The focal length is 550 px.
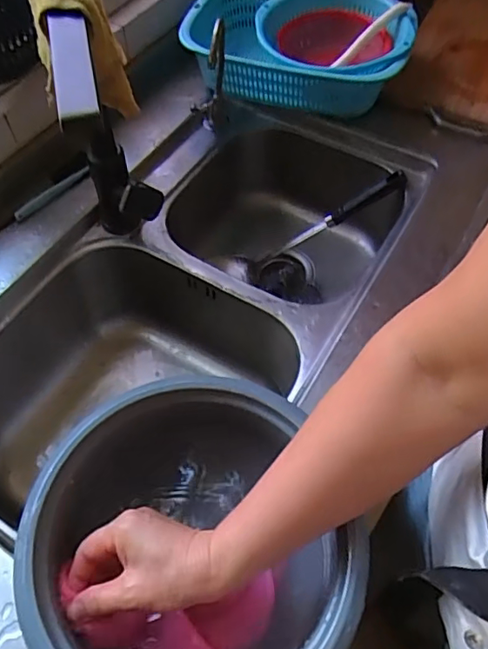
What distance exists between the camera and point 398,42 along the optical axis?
79.6cm

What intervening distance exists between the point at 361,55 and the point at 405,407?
0.672 m

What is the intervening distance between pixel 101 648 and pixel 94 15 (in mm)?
502

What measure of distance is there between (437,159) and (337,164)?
6.40 inches

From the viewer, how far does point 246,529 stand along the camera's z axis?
0.380m

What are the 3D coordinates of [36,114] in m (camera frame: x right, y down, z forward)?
(-0.285, -0.290, 0.739)

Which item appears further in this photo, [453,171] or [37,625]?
[453,171]

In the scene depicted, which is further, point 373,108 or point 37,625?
point 373,108

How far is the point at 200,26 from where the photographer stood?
33.96 inches

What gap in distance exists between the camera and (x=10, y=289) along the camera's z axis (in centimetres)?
68.8

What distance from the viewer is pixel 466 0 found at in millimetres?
1000

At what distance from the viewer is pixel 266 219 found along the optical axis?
1.005 meters

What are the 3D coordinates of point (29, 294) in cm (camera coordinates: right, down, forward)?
(-27.8, -4.0, 70.4)

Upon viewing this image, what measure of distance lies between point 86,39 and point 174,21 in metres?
0.578

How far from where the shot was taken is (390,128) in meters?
0.880

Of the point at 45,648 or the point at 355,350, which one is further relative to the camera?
the point at 355,350

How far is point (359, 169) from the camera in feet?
2.916

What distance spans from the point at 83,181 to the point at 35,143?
0.257 ft

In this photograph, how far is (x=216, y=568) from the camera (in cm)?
38.7

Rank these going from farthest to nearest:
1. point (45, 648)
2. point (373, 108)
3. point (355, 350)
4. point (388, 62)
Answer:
point (373, 108), point (388, 62), point (355, 350), point (45, 648)

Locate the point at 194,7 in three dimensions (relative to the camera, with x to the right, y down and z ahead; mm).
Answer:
(-80, -510, 859)

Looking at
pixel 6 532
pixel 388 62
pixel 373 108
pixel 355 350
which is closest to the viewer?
pixel 6 532

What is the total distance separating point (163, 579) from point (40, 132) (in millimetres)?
604
